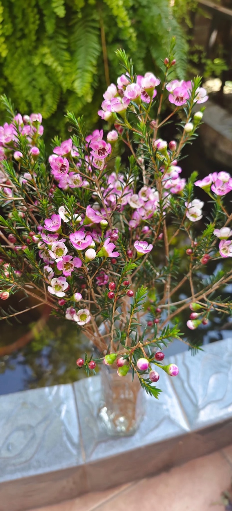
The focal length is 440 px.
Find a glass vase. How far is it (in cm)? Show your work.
Position in the image: (120, 402)
Opposite edges: (114, 364), (126, 435)
Size in pixels = √((126 − 114)² + (435 − 364)²) = 72 px
Physical size ≈ 12.0 cm
Depth = focal length × physical size ÷ size in pixels = 440 × 12.0 ÷ 72 = 73.3 cm
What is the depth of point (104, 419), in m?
0.750
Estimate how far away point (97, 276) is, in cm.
56.0
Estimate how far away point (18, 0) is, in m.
0.984
